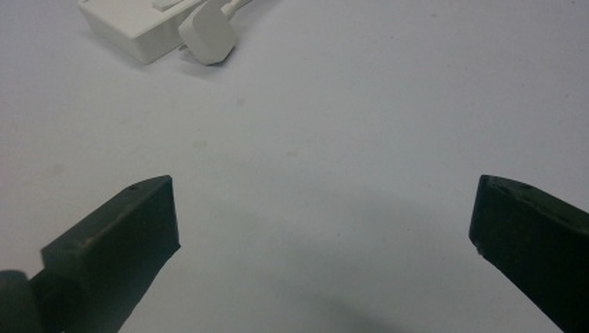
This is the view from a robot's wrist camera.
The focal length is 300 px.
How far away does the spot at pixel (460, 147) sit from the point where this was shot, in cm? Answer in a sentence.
Measured from the camera, the spot at pixel (460, 147) is 18.2 centimetres away.
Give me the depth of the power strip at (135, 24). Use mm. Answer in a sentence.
The camera is separated from the power strip at (135, 24) by 230 millimetres.
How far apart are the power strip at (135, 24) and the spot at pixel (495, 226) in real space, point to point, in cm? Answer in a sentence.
The vector from the power strip at (135, 24) to the spot at pixel (495, 226) has a length of 26.2 centimetres.
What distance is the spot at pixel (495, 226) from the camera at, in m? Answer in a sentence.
Seen from the camera, the spot at pixel (495, 226) lies at a depth of 0.081 metres.
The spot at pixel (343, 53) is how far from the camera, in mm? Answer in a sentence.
The estimated depth of the spot at pixel (343, 53) from the camera is 237 millimetres.
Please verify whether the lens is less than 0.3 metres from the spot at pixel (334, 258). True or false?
true
